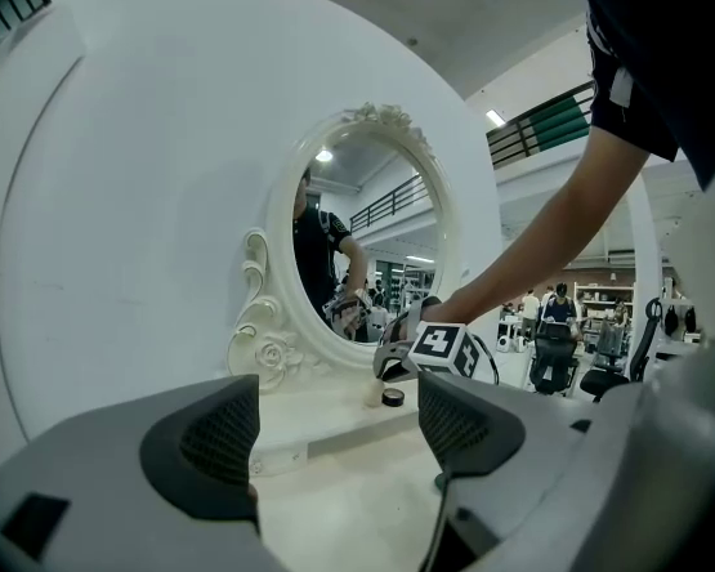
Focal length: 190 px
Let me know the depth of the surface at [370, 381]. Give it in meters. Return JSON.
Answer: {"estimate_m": 0.375}
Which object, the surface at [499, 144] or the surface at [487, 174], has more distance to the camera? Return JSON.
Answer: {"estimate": "surface at [499, 144]"}
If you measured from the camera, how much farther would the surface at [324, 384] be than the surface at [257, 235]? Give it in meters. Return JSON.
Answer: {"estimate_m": 0.078}
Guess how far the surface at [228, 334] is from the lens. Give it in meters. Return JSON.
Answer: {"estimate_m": 0.322}
